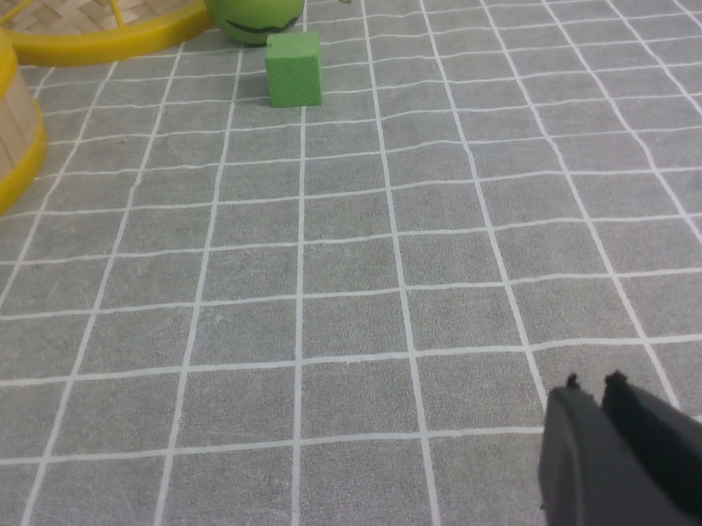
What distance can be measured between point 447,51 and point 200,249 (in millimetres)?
260

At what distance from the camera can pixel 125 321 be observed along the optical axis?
0.305 m

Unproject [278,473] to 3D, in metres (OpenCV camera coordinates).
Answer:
(-0.027, 0.077, 0.241)

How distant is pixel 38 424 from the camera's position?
26.4cm

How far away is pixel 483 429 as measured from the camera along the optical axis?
0.250 m

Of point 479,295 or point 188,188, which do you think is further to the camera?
point 188,188

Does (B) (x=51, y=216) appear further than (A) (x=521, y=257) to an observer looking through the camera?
Yes

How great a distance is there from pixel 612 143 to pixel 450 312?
0.168 meters

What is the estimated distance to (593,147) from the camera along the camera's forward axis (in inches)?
15.25

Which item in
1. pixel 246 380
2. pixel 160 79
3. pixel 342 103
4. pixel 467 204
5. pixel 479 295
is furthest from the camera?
pixel 160 79

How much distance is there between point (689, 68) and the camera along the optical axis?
454 mm

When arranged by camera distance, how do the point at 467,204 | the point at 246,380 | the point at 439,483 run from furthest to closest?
the point at 467,204 → the point at 246,380 → the point at 439,483

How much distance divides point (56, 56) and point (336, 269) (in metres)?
0.332

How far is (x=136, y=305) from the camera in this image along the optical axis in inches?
12.28

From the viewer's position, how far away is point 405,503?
23.0cm

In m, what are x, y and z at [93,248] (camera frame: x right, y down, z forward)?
(-0.135, -0.008, 0.345)

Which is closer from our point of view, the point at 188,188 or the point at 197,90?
the point at 188,188

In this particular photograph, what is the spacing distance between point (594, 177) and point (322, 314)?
17.4cm

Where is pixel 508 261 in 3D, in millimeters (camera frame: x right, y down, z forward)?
(75, -1, 320)

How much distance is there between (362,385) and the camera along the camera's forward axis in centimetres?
26.9

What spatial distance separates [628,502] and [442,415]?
0.176m

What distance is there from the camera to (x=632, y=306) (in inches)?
11.56

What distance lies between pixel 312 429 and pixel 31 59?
41.8 cm
